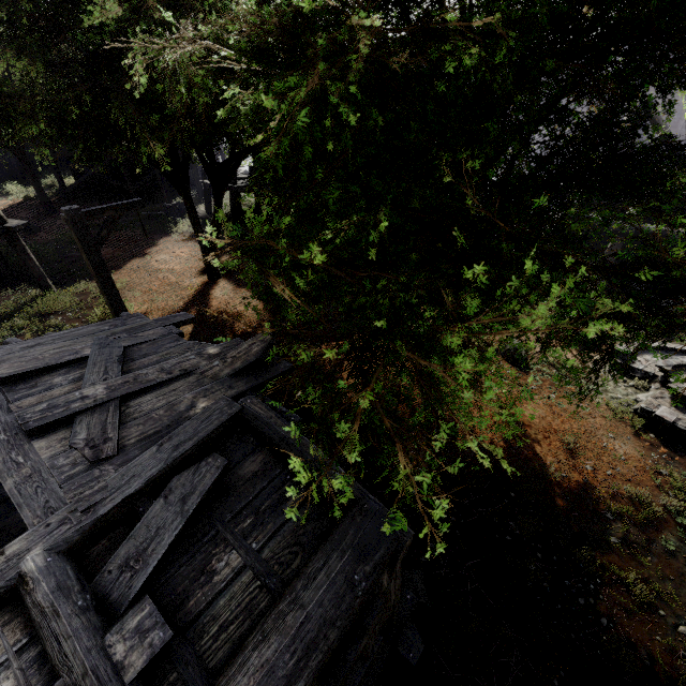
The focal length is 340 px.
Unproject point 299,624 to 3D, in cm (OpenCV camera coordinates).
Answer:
(-32, 206, 251)

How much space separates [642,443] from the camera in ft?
27.1

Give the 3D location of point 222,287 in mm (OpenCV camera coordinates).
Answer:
(-5051, -2312, 14367)

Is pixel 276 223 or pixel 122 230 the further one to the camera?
pixel 122 230

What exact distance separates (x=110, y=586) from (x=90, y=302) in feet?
44.1

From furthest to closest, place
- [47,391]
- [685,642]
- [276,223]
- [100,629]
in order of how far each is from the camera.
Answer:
[685,642]
[47,391]
[100,629]
[276,223]

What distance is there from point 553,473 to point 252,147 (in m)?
12.5

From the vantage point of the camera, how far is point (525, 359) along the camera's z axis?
34.3 ft

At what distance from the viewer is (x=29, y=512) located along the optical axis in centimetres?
324

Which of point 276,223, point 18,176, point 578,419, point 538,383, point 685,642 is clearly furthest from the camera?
point 18,176

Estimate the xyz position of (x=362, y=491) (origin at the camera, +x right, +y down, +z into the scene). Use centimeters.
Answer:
(21, 157, 364)

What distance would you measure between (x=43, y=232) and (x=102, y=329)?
18.9 meters

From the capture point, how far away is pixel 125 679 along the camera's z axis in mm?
2441

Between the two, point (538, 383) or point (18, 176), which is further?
point (18, 176)

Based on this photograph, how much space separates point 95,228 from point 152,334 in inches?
732

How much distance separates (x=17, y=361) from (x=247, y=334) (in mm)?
6724

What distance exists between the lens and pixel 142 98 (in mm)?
8727

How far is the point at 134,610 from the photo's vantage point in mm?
2701

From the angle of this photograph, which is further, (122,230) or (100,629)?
(122,230)

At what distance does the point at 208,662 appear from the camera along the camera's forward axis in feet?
8.78

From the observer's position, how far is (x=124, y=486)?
3400mm

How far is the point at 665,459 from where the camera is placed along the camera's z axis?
7.92m

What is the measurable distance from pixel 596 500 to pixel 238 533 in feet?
24.4
